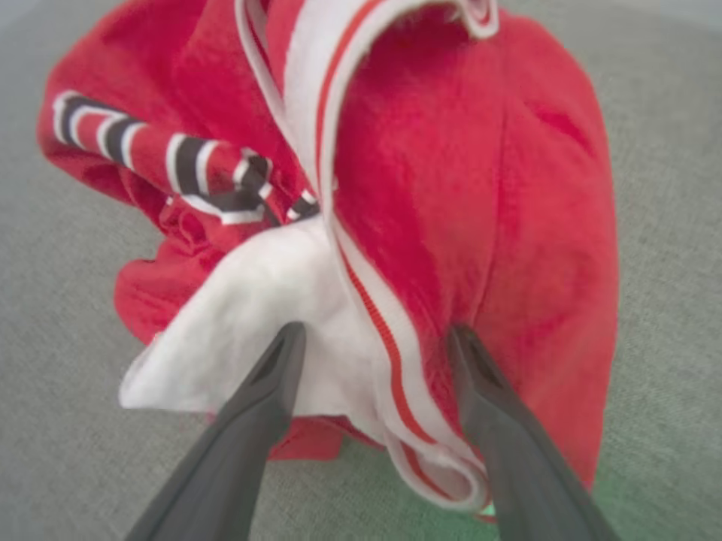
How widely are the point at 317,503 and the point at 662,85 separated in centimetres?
24.2

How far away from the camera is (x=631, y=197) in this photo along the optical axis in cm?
14.4

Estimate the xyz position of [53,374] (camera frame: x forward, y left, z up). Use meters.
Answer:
(0.154, 0.128, -0.043)

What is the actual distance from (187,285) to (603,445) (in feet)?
0.430

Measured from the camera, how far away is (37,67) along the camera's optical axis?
26.7 cm

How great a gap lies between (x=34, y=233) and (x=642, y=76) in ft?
1.055

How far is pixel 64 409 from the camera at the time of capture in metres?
0.146

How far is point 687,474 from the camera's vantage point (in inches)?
3.99

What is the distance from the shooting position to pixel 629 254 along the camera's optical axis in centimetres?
13.3

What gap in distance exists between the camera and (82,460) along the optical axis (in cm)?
13.6

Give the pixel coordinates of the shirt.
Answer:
(492,188)

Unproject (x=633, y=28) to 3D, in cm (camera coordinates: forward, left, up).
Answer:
(20.8, -16.1, 14.3)

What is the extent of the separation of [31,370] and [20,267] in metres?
0.058

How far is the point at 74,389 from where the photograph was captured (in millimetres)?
149

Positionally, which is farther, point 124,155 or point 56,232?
point 56,232

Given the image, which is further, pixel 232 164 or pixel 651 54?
pixel 651 54

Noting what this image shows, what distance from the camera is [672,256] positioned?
13.0 centimetres

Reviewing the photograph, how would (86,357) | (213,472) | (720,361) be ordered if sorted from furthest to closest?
(86,357) > (720,361) > (213,472)
